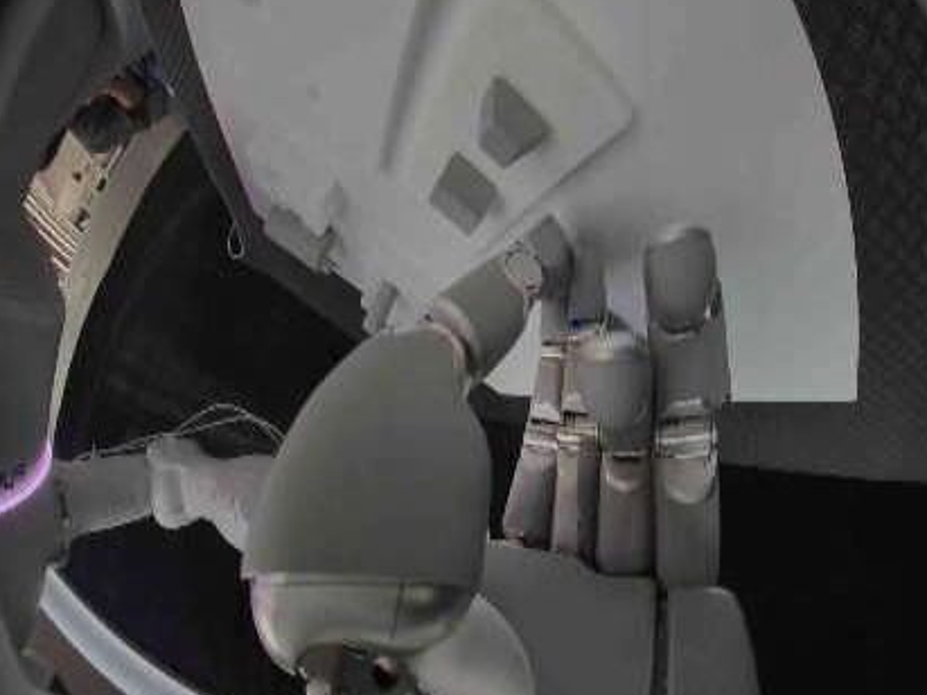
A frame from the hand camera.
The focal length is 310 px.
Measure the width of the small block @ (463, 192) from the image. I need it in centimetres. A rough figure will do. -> It's about 2 cm across.
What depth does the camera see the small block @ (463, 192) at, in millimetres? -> Its depth is about 106 mm.
